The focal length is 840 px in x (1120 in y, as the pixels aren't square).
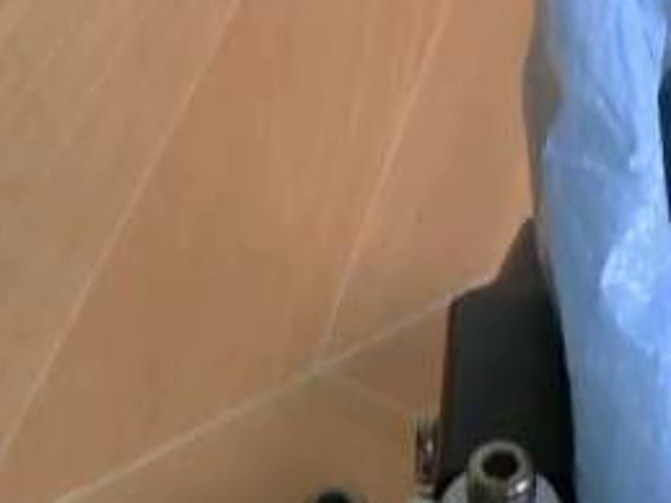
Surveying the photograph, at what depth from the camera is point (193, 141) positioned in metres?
0.583

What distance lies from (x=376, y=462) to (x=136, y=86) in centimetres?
26.2

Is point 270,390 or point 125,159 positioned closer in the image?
point 270,390

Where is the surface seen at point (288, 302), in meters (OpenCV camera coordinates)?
(-0.026, 0.023, 0.530)

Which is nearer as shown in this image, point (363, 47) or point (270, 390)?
point (270, 390)

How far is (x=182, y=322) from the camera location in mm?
528

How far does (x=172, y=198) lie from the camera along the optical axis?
565 millimetres

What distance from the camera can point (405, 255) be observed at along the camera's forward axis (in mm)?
539

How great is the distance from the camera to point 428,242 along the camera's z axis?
542 mm

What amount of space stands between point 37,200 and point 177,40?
0.126 m

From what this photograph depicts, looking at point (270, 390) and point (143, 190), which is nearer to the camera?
point (270, 390)

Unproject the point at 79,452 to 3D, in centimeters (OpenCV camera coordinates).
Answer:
(-13.7, 8.4, 49.8)

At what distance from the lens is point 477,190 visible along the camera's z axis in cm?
55.7

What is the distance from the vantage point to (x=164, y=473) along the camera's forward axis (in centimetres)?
49.0

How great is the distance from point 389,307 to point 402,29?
17.5 cm

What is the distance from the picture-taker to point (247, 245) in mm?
549

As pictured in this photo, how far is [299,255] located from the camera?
543 millimetres

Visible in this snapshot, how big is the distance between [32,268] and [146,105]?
110 mm

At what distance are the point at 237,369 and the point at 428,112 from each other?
188 millimetres

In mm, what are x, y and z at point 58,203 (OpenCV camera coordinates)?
(-168, -22, 567)

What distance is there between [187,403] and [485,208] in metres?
0.207
